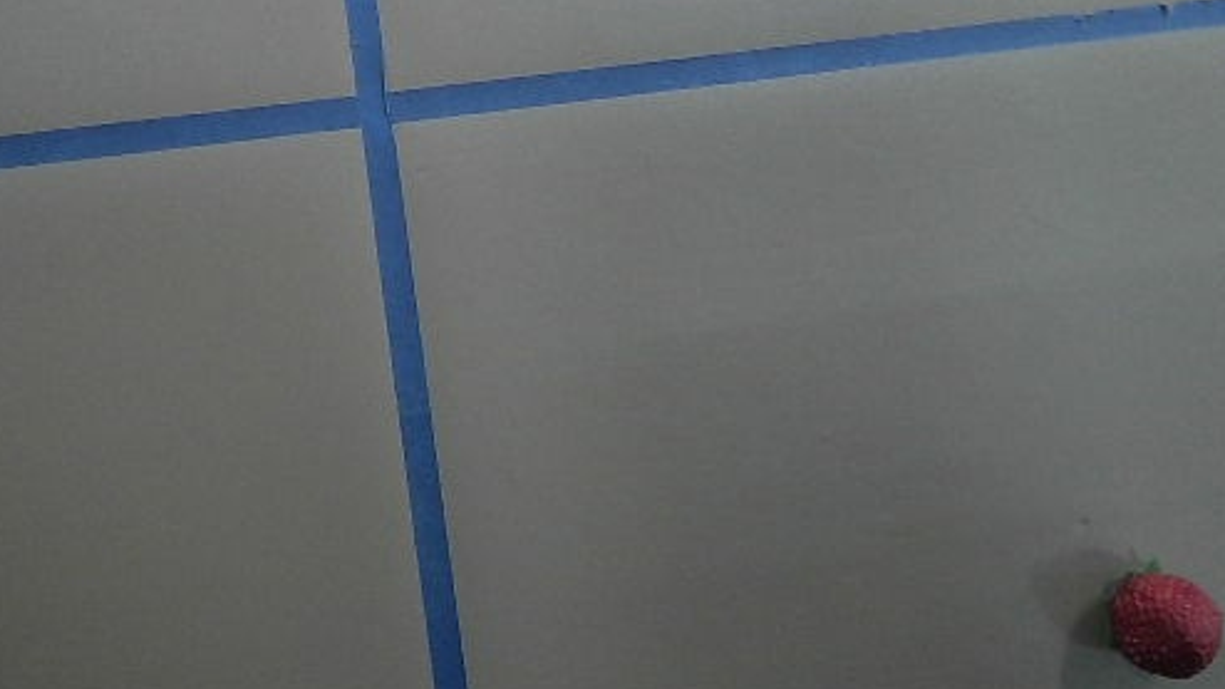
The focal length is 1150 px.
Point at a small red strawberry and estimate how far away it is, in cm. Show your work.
Position in the image: (1166, 623)
Endpoints: (1143, 668), (1187, 580)
Span in pixels = √((1187 − 1143)² + (668 − 580)²) = 98 px
True span ≈ 3.0 cm
Depth = focal length × true span / span in pixels = 1150 × 3.0 / 98 = 35.2 cm
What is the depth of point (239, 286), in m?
0.344
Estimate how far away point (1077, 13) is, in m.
0.377
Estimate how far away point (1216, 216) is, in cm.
37.6
